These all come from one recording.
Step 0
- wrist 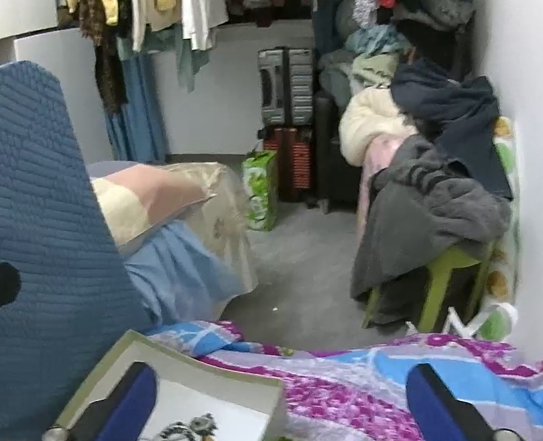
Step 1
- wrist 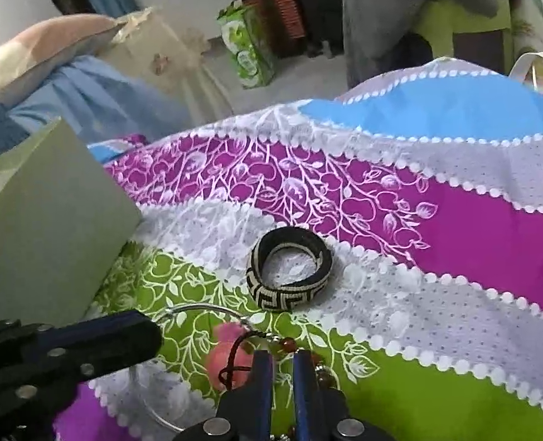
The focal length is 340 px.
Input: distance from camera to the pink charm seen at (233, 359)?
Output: 15.3 cm
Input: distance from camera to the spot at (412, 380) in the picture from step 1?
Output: 13.0 cm
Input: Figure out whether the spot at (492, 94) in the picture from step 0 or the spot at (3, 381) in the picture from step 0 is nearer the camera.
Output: the spot at (3, 381) in the picture from step 0
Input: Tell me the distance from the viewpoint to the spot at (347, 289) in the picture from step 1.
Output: 17.5 cm
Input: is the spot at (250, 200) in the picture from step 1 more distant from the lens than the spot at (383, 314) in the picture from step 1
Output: yes
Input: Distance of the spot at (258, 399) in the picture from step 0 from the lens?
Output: 40.7 cm
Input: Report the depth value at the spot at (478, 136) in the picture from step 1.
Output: 20.9 cm
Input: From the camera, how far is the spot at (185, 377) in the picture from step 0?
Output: 45.2 cm
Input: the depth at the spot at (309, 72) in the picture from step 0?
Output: 154.4 cm
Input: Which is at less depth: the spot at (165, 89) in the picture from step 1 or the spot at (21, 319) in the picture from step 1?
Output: the spot at (21, 319) in the picture from step 1
